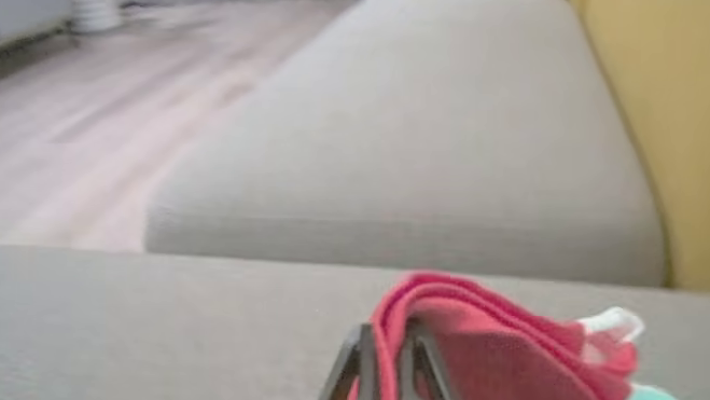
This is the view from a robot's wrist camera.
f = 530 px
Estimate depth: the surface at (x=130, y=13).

About 3699 mm.

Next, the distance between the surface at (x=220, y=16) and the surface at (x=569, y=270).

3195 mm or so.

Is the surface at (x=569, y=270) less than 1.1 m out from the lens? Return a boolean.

true

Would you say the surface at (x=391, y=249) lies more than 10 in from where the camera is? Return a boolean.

true

